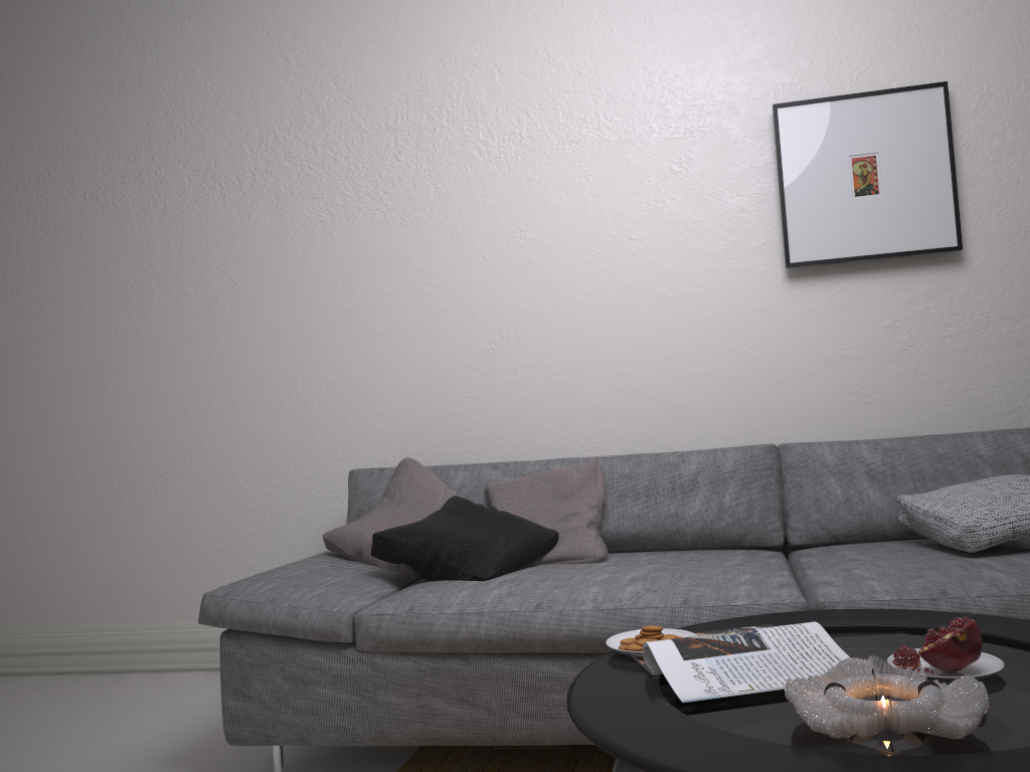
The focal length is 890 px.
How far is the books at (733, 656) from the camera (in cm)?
151.6
